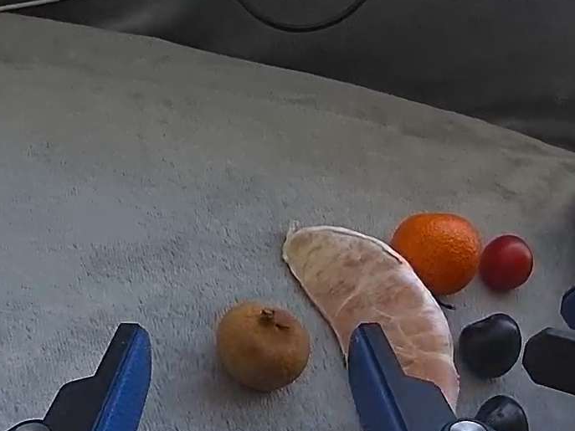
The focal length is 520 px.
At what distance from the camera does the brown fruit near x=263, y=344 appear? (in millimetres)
145
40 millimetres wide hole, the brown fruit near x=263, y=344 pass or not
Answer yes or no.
yes
